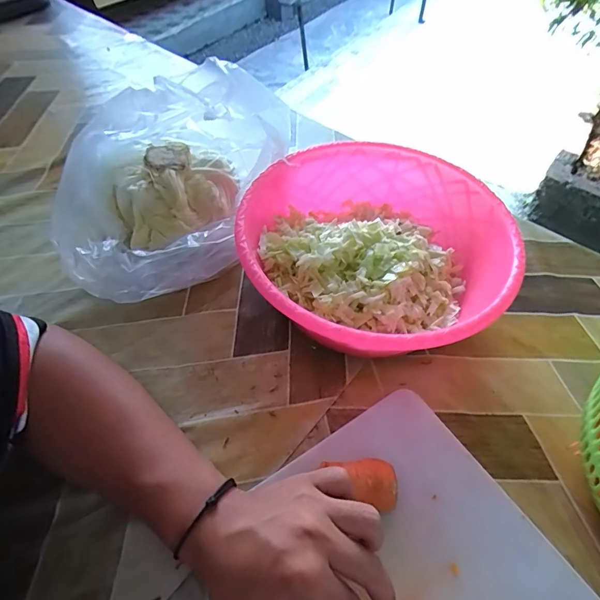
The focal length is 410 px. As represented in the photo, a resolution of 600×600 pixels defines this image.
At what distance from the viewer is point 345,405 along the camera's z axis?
1.150 feet

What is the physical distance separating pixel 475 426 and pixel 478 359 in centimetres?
6.5

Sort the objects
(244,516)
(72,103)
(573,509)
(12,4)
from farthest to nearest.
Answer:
(12,4) → (72,103) → (573,509) → (244,516)

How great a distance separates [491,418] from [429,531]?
0.364 feet

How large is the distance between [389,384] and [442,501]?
9.9 cm

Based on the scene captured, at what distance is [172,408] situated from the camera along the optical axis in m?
0.339

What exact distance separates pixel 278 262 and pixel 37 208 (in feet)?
1.005

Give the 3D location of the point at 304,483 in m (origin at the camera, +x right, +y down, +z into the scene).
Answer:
(0.003, 0.116, 0.258)

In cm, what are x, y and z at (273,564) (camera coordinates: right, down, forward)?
(-1.4, 14.3, 22.2)

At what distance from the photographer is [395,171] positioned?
17.28 inches

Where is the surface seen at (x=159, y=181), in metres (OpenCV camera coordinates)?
(-0.133, -0.112, 0.387)

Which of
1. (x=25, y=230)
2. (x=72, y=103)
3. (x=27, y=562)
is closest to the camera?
(x=27, y=562)

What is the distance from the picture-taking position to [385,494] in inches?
11.25

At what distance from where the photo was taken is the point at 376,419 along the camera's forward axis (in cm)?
33.4

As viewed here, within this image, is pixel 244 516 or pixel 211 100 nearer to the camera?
pixel 244 516

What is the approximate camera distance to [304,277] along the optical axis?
1.165ft

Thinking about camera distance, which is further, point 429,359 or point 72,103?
point 72,103

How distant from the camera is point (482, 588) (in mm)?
270

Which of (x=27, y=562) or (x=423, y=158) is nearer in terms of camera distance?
(x=27, y=562)

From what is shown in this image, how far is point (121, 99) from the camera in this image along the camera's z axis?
371mm

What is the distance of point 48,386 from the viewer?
27.4 cm

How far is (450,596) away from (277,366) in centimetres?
20.6

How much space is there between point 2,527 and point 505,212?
0.465m
